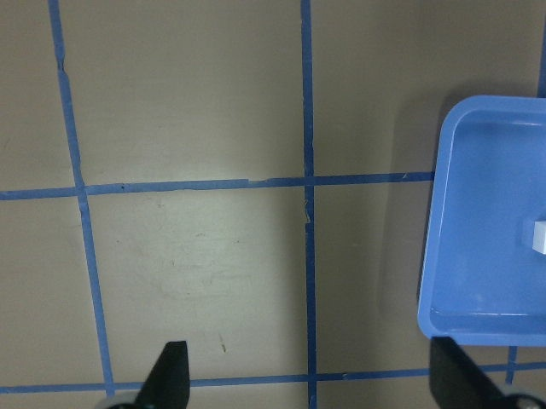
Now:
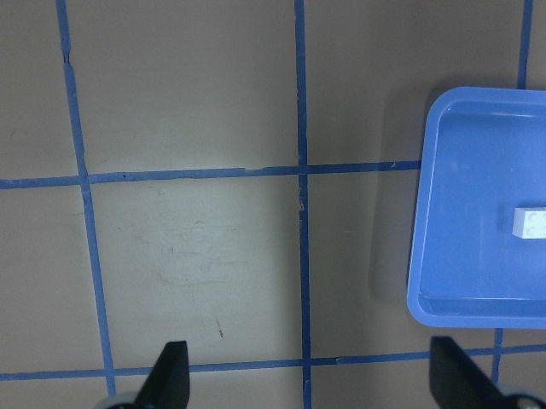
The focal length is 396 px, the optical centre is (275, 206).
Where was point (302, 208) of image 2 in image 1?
[308, 220]
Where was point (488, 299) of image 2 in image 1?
[502, 315]
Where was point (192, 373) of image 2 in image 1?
[193, 386]
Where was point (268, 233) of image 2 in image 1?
[272, 246]
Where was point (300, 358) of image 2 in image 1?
[306, 373]
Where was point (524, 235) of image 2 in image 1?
[544, 250]
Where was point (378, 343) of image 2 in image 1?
[386, 359]
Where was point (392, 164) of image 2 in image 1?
[404, 175]
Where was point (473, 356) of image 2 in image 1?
[485, 373]
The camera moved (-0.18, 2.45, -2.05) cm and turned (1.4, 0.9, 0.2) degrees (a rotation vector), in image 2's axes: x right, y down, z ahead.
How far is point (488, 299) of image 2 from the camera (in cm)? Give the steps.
Same point in image 1: (502, 315)
Lens distortion: small
Corrected for the turn = (502, 315) rotated by (-1.4, -0.9, -0.2) degrees = (496, 324)
Disparity in y = 324 - 299 = 25 px
Pixels from centre = 324 - 206 = 118 px
Depth = (focal length * move down - pixels from centre * move ahead) / disparity = (396 * 2.45 - 118 * (-2.05)) / 25 = (970.2 - (-241.9)) / 25 = 1212.1 / 25 = 48.5 cm
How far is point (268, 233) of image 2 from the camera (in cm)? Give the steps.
Same point in image 1: (272, 246)
Lens distortion: small
Corrected for the turn = (272, 246) rotated by (-1.4, -0.9, -0.2) degrees = (266, 256)
Disparity in y = 256 - 233 = 23 px
Pixels from centre = 256 - 206 = 50 px
Depth = (focal length * move down - pixels from centre * move ahead) / disparity = (396 * 2.45 - 50 * (-2.05)) / 23 = (970.2 - (-102.5)) / 23 = 1072.7 / 23 = 46.6 cm
